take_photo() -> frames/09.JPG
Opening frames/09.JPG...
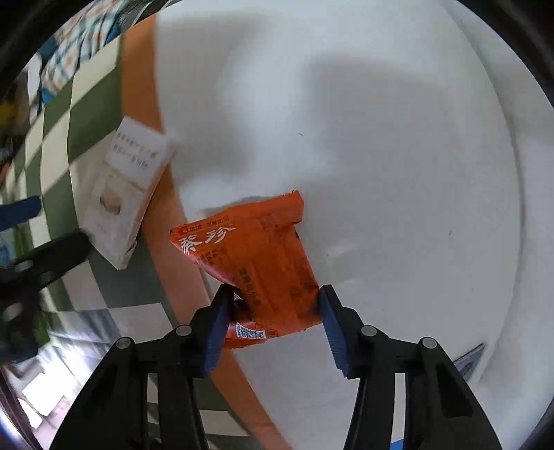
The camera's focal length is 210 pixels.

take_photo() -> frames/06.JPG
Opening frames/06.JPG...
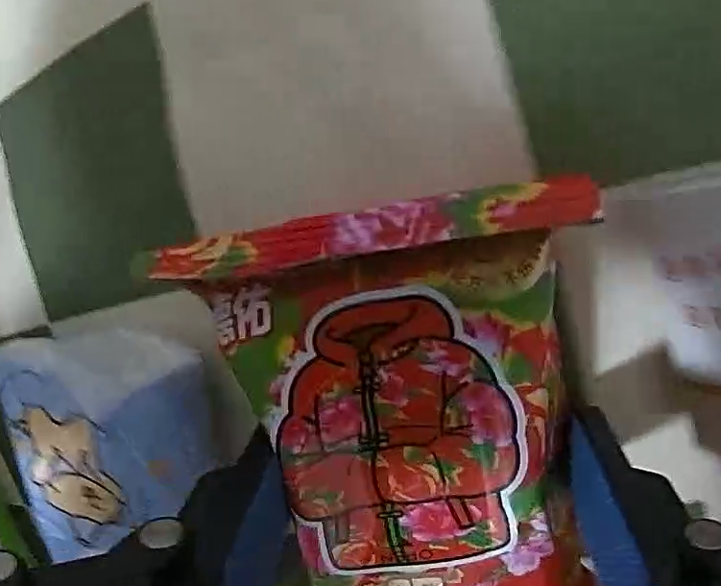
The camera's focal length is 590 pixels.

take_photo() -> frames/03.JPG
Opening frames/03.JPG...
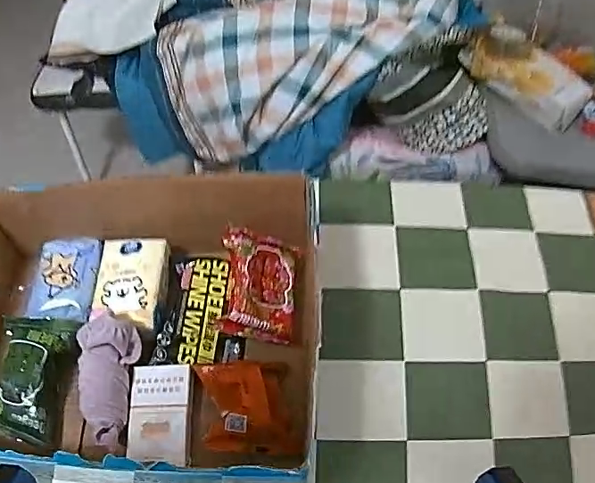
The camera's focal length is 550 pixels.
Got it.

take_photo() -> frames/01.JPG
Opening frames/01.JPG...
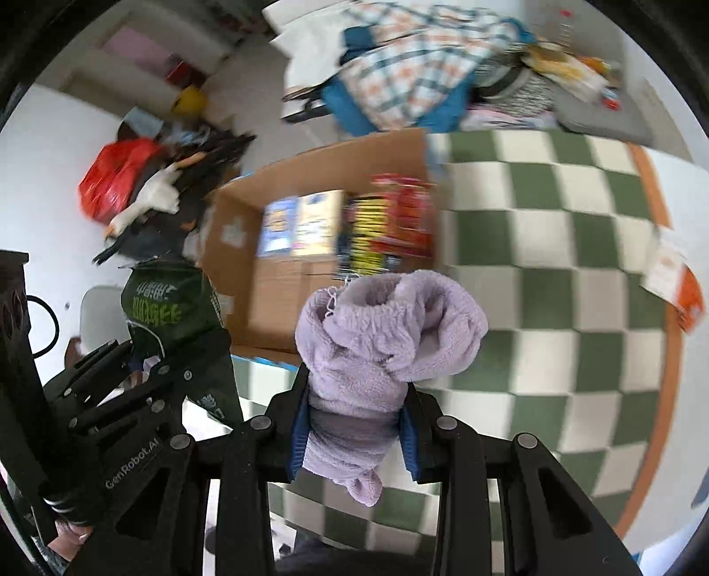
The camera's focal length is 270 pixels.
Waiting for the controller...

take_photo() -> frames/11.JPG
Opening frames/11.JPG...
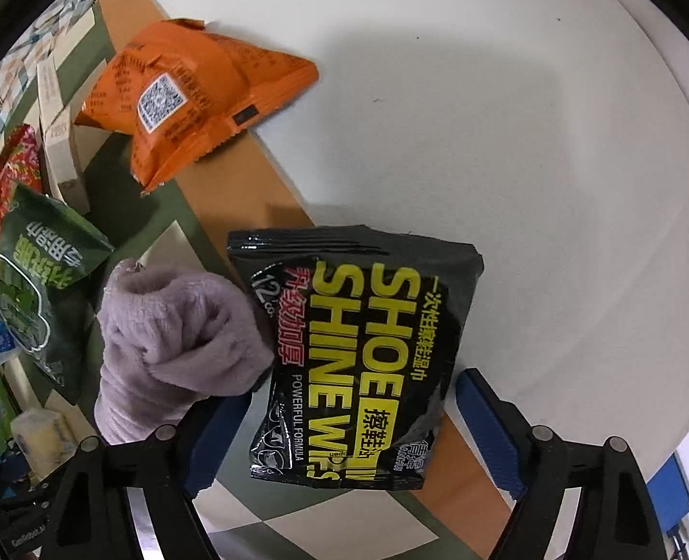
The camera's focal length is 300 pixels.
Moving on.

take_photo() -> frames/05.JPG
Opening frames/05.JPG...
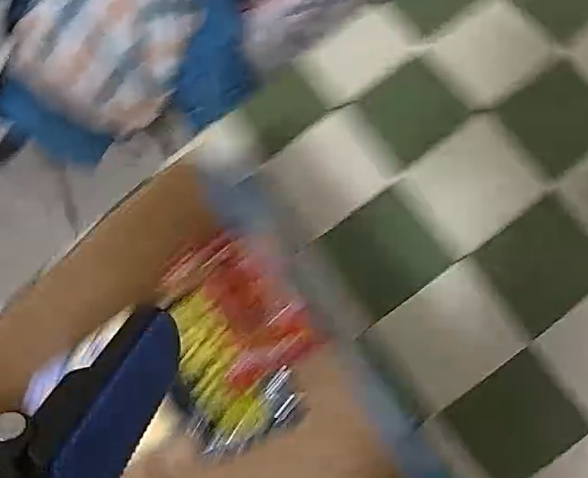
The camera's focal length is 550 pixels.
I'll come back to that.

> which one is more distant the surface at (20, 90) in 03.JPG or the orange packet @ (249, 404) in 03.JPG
The surface at (20, 90) in 03.JPG
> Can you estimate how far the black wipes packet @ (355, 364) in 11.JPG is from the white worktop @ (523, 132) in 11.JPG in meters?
Approximately 0.103 meters
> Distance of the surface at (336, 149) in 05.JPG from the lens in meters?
Approximately 0.399 meters
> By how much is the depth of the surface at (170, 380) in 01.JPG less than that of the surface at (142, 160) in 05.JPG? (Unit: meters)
1.257 meters
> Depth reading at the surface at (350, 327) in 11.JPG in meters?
Approximately 0.081 meters
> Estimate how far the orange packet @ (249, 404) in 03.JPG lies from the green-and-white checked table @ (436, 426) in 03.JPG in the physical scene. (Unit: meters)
Approximately 0.167 meters
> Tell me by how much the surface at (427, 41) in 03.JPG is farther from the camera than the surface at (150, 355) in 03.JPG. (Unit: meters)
Approximately 0.526 meters
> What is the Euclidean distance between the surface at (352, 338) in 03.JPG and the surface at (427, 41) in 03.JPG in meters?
Approximately 0.726 meters
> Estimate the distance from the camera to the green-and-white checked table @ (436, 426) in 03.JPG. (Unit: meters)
Approximately 0.446 meters
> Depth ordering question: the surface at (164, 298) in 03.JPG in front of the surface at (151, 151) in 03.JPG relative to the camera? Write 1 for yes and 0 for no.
1
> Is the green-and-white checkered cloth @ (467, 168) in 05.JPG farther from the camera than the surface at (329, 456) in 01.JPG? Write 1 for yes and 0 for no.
1
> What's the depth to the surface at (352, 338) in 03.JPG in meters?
Approximately 0.494 meters
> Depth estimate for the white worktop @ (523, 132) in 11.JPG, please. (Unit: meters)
Approximately 0.087 meters
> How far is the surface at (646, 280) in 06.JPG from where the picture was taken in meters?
Approximately 0.104 meters
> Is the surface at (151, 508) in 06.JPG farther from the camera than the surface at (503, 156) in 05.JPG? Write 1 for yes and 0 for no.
0
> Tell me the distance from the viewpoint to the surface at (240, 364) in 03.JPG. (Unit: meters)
Approximately 0.439 meters
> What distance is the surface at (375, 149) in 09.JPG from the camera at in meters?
Approximately 0.121 meters
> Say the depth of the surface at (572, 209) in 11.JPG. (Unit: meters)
Approximately 0.090 meters
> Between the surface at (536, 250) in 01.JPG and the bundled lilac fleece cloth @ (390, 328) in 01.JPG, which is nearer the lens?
The bundled lilac fleece cloth @ (390, 328) in 01.JPG
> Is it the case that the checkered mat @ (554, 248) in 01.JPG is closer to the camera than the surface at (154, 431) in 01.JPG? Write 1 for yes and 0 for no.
0
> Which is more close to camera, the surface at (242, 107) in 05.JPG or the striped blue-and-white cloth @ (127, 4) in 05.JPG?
The surface at (242, 107) in 05.JPG
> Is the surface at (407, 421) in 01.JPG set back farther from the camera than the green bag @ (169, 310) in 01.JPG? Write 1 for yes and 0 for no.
0
